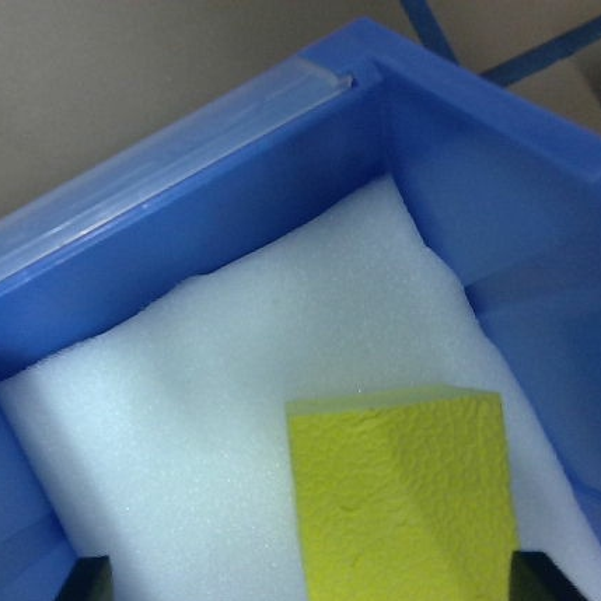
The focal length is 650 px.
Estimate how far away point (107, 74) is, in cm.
28.2
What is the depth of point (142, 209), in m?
0.21
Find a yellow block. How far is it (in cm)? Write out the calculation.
Pixel: (399, 472)
Edge pixels: (297, 519), (510, 495)
Span in pixels = sqrt((510 - 297)**2 + (519 - 495)**2) = 214 px
Physical span ~ 5.7 cm
Depth = focal length * physical span / span in pixels = 650 * 5.7 / 214 = 17.3 cm
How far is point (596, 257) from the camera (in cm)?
14.4
